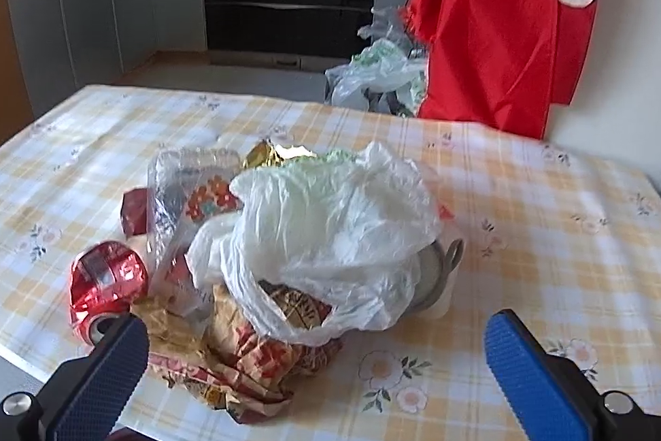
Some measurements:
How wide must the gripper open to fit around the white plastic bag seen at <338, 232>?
14.4 cm.
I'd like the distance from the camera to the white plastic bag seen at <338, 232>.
32.2 cm.
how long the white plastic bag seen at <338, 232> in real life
20.5 cm.
